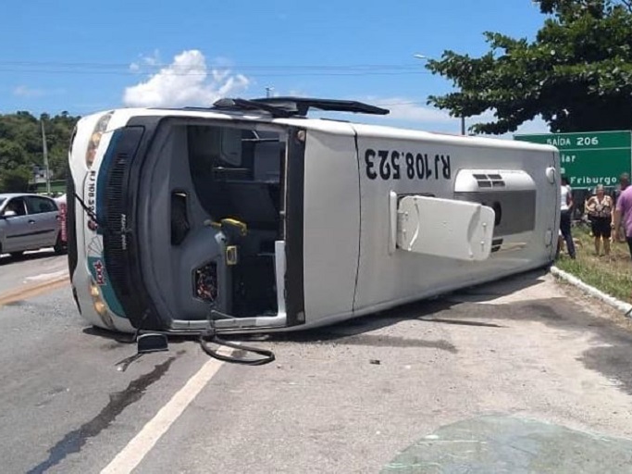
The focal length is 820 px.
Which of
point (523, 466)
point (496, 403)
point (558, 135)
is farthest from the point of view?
point (558, 135)

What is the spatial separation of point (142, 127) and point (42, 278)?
23.5 feet

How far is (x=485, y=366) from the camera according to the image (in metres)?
7.49

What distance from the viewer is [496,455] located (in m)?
5.03

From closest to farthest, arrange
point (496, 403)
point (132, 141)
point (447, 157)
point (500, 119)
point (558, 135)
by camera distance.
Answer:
point (496, 403) < point (132, 141) < point (447, 157) < point (558, 135) < point (500, 119)

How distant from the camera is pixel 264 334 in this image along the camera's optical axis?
839cm

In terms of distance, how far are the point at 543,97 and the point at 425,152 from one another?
16.9 metres

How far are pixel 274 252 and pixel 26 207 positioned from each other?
1074cm

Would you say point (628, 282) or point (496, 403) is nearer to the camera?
point (496, 403)

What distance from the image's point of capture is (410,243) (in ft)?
30.1

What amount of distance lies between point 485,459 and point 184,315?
13.5 feet

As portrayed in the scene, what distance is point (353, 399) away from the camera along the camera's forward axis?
248 inches

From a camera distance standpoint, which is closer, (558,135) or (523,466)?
(523,466)

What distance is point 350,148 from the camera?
848 cm

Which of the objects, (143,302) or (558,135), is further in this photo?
(558,135)

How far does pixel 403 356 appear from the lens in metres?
7.80

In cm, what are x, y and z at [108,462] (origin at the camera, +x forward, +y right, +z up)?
(484, -124, -135)

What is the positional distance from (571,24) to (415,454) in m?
21.9

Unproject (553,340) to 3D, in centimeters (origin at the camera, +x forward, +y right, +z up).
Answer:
(873, 249, -108)

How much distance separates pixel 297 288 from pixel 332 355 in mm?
742

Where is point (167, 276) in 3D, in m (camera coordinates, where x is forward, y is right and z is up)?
(8.11, -1.49, -0.39)

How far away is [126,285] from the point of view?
25.5 ft

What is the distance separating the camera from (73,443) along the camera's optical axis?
5.18m
